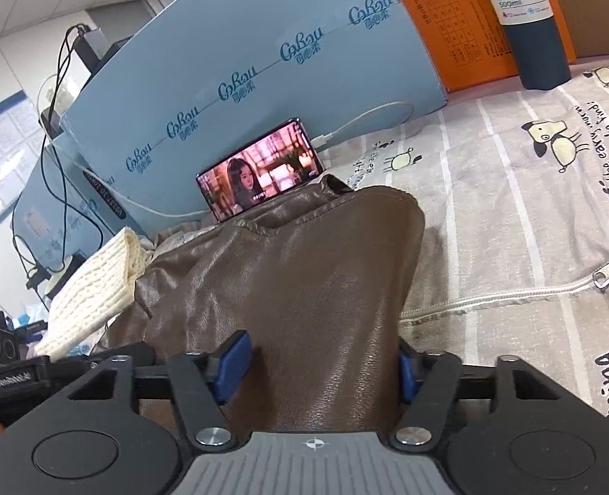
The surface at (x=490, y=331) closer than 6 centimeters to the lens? no
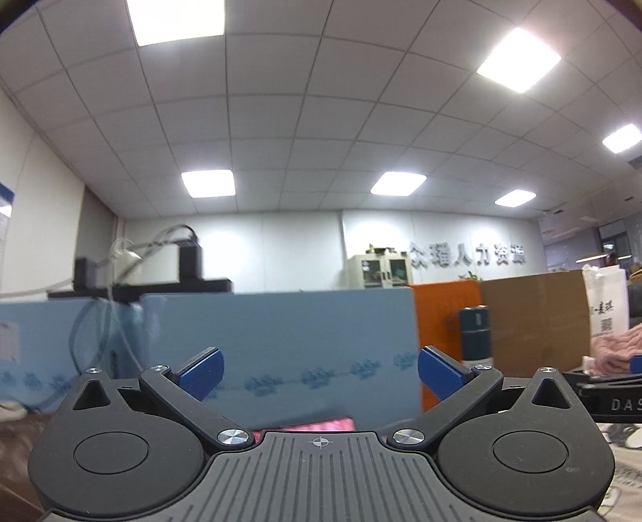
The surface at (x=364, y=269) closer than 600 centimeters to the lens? yes
